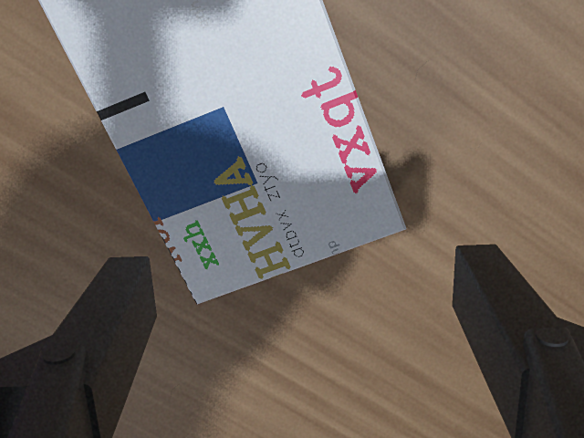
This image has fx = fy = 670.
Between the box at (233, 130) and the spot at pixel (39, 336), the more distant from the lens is the spot at pixel (39, 336).
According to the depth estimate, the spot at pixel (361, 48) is 0.22 metres from the camera.
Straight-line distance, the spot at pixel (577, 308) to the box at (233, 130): 0.15 metres.
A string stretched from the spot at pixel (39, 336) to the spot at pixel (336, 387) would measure 0.12 metres.
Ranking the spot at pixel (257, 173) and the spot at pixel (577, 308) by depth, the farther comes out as the spot at pixel (577, 308).
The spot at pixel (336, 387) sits 0.27 metres from the camera.
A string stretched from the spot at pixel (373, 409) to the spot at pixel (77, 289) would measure 0.13 metres.
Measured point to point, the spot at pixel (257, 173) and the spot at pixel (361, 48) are 0.06 metres apart.
